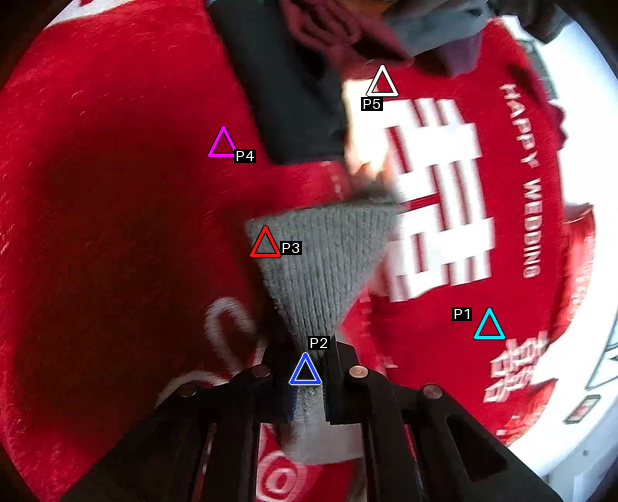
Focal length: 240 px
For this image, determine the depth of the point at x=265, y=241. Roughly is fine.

79 millimeters

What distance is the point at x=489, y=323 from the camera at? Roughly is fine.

421 millimeters

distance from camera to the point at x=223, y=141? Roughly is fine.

113 millimeters

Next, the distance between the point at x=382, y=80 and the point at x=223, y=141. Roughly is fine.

348 millimeters

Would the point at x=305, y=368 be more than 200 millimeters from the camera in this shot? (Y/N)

N

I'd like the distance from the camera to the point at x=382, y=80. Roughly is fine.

299 millimeters

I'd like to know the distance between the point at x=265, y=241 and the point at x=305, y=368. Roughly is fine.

58 millimeters

